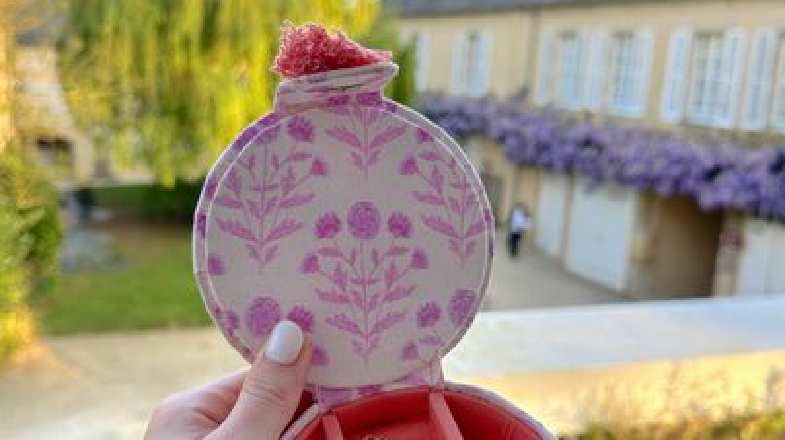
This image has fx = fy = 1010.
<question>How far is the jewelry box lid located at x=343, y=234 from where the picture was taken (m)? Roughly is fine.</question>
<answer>0.34</answer>
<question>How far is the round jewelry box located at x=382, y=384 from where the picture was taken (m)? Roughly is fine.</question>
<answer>0.35</answer>
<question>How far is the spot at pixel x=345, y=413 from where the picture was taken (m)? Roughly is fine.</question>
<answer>0.35</answer>
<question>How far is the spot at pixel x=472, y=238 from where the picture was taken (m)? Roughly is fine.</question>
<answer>0.35</answer>
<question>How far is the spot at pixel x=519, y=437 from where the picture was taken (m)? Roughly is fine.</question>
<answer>0.35</answer>
